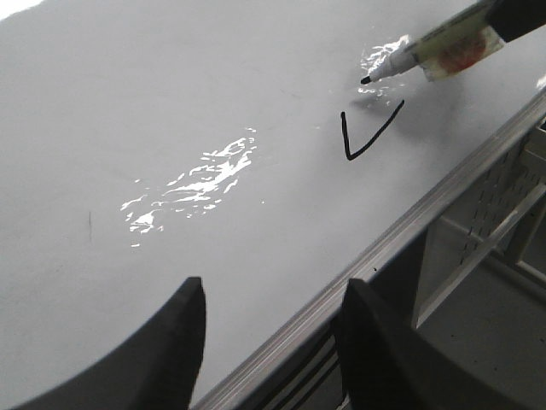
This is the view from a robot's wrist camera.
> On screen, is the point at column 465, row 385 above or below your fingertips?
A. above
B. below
B
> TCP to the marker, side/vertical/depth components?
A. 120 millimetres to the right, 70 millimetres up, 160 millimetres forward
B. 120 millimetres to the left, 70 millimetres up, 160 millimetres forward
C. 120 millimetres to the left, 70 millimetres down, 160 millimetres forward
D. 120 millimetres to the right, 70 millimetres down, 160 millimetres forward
A
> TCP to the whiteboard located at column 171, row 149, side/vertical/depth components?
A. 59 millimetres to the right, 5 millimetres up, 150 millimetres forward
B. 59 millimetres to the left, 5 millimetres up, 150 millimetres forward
B
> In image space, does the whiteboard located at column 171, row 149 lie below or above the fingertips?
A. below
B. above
B
